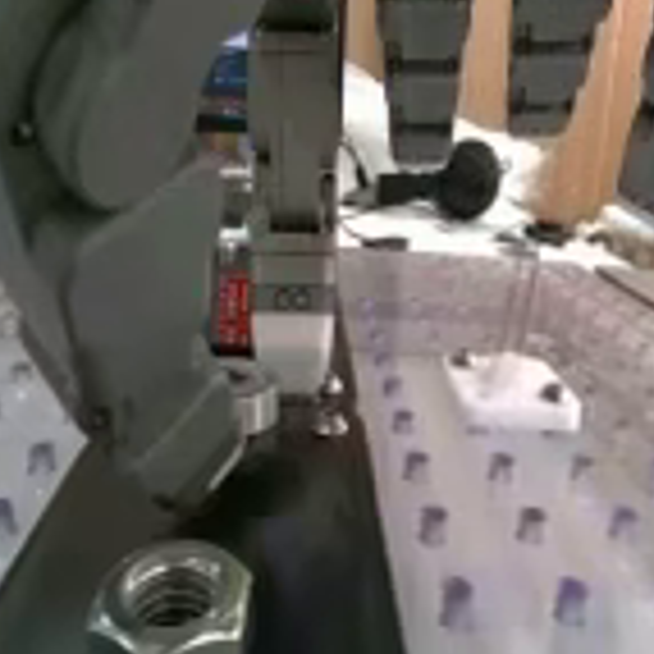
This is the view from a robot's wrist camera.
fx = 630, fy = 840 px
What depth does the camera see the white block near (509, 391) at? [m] Looks like 0.193m.
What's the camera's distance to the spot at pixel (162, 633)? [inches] The spot at pixel (162, 633) sits about 2.8in away.
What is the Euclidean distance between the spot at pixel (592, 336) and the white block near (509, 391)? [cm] I'd say 10.4cm.
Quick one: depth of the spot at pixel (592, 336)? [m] 0.275m, roughly.
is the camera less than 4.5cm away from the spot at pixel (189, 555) No.
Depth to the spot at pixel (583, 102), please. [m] I'd estimate 2.460m.
